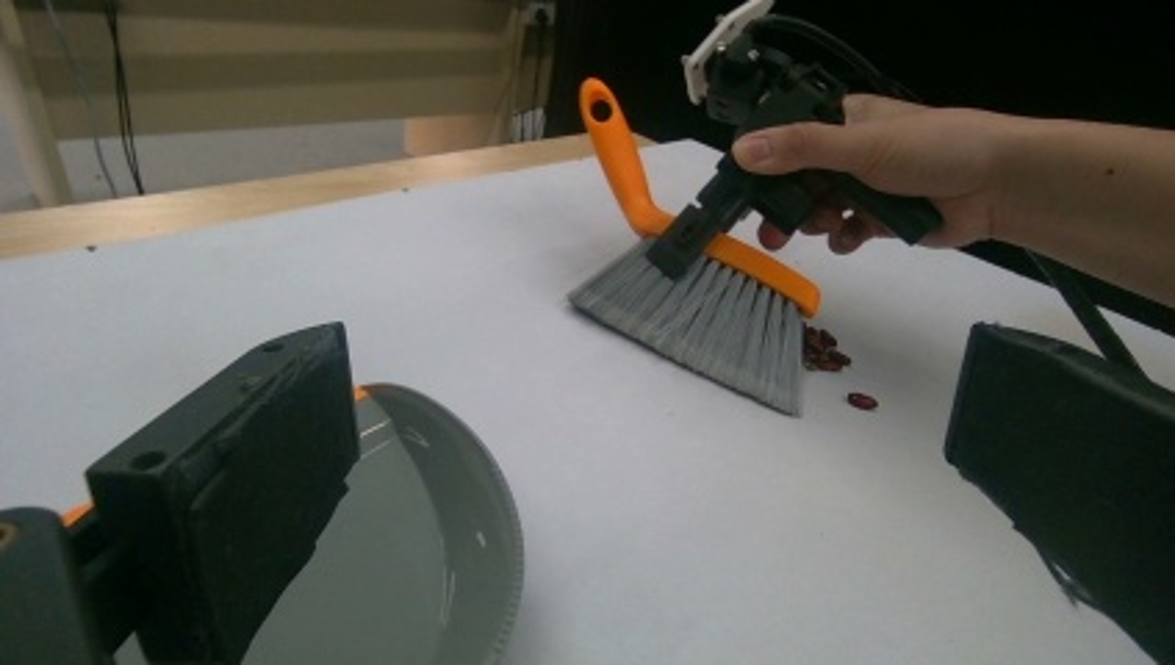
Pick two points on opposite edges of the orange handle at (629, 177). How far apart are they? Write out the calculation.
Actual size ~ 10.4 cm
Endpoints: (585, 83), (656, 234)
Apparent size = sqrt((656 - 585)**2 + (234 - 83)**2) = 167 px
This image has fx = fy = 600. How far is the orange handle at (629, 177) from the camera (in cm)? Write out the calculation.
Depth = focal length * actual size / apparent size = 600 * 10.4 / 167 = 37.4 cm
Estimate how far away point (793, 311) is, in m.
0.34
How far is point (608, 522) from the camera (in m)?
0.24
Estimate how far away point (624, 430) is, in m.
0.28
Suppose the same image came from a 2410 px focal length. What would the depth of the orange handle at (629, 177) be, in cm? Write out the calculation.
Depth = focal length * actual size / apparent size = 2410 * 10.4 / 167 = 150.1 cm
